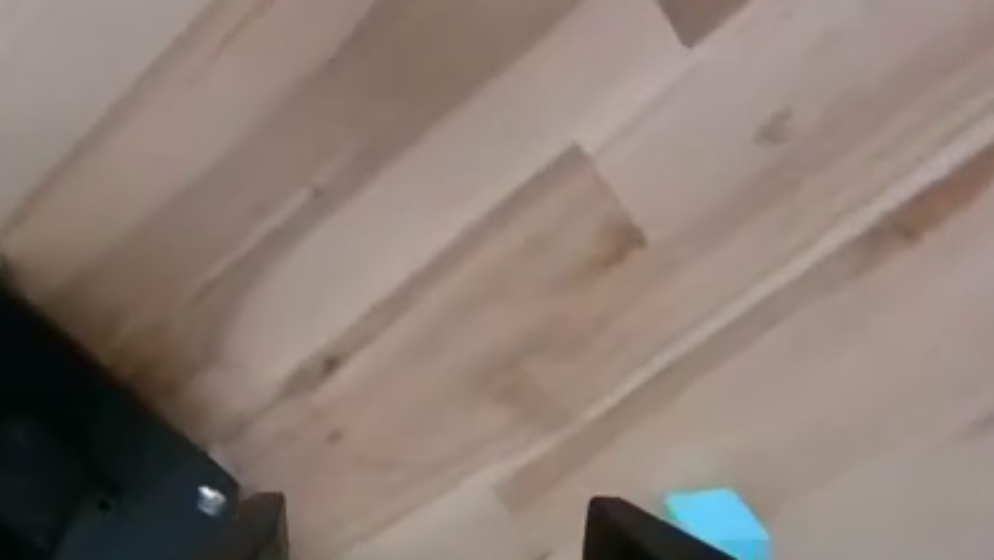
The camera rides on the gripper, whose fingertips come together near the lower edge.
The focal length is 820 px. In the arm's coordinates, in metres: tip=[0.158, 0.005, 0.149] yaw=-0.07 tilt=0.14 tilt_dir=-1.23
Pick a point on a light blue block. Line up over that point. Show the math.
Light blue block: pixel (711, 513)
Spot straight below the gripper: (387, 213)
Gap right in the image ≈ 0.122 m
Gap up in the image ≈ -0.114 m
Image right, in the arm's axes = (cos(yaw), sin(yaw)) = (cos(-0.07), sin(-0.07)) = (0.998, -0.070)
Image up, in the arm's axes = (-sin(yaw), cos(yaw)) = (0.070, 0.998)
Move = gap right × image right + gap up × image up = 0.122 × (0.998, -0.070) + (-0.114) × (0.070, 0.998) = (0.114, -0.122) m
Goal = tip + move = (0.158, 0.005) + (0.114, -0.122) = (0.272, -0.117) m
Length of the move = √(0.114² + (-0.122)²) = 0.167 m
Lined up before moving (within 0.02 m)? 0.167 ≥ 0.02, so no
